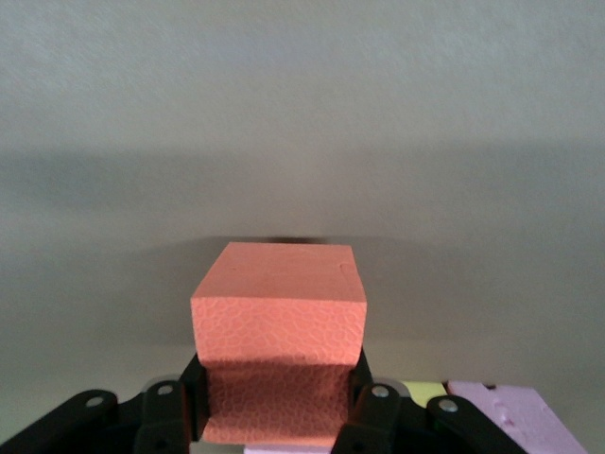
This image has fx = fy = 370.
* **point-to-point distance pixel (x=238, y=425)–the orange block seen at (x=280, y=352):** 3.5 centimeters
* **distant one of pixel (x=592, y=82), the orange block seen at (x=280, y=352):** pixel (x=592, y=82)
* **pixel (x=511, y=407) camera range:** 22.5 centimeters
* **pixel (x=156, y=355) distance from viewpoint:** 23.1 centimeters
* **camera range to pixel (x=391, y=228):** 20.4 centimeters
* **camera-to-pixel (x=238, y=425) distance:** 13.5 centimeters
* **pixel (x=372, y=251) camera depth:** 20.8 centimeters
